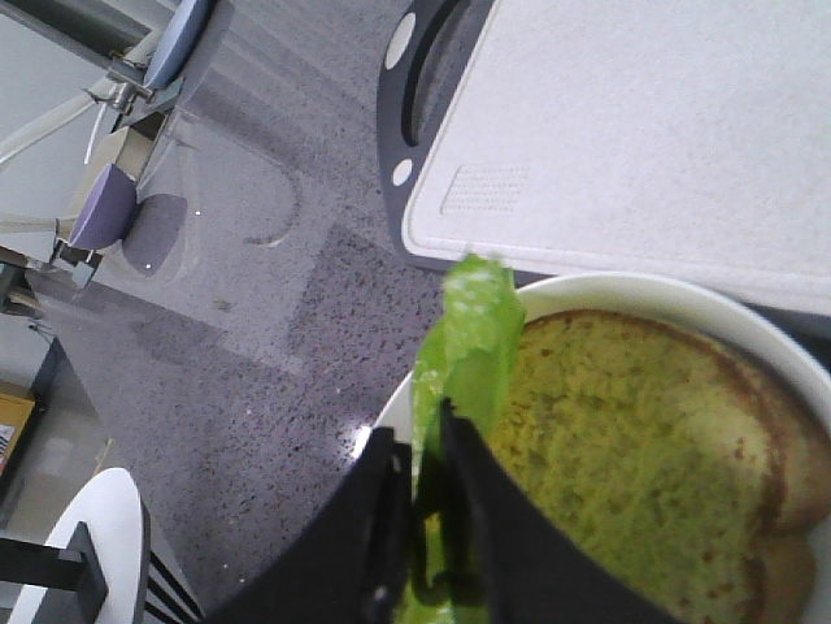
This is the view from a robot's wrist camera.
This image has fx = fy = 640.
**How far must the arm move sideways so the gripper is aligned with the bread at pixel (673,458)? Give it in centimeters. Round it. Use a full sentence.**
The lateral move that lines the hand up with the bread at pixel (673,458) is 6 cm to the right.

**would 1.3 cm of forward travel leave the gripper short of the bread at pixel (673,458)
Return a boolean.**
True

